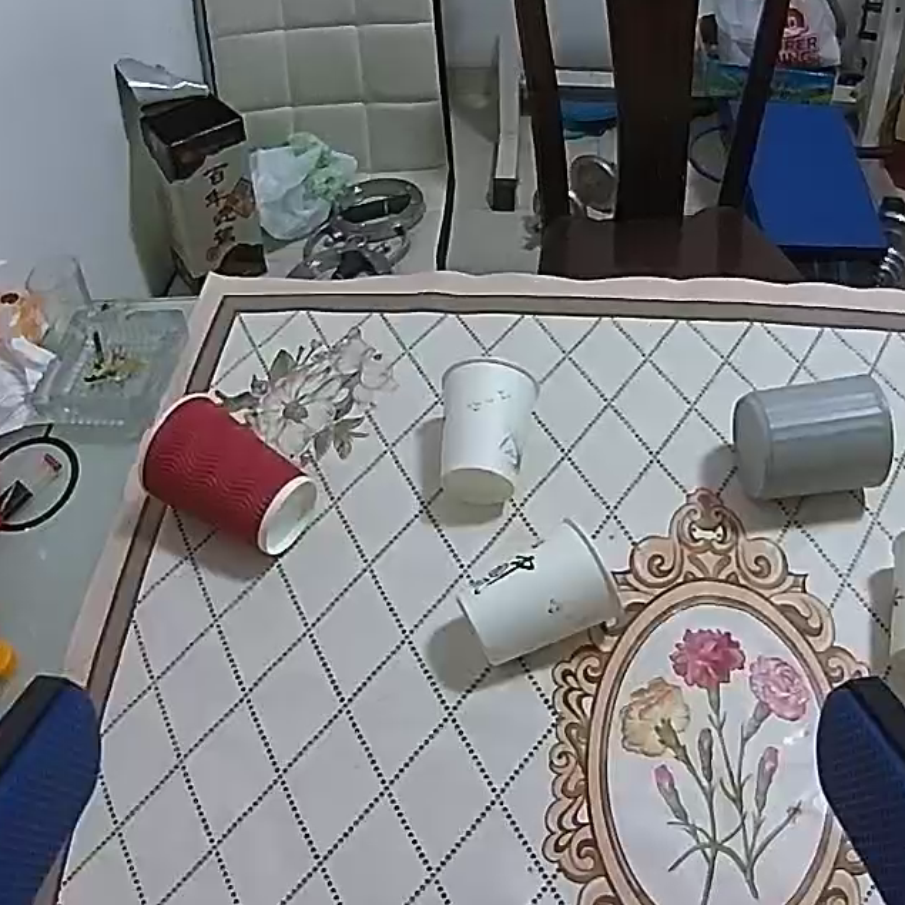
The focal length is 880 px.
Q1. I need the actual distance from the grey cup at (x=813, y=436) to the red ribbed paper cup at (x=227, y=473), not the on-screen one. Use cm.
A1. It comes to 36.3 centimetres.

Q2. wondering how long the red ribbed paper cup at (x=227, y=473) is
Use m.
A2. Looks like 0.117 metres.

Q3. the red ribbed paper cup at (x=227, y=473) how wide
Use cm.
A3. It's about 6.7 centimetres across.

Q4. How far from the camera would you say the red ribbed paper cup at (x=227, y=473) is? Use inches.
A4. About 20.8 inches.

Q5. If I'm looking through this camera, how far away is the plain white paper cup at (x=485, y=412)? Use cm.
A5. 55.5 centimetres, roughly.

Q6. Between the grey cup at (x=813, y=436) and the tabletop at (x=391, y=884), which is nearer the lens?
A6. It looks like the tabletop is nearer.

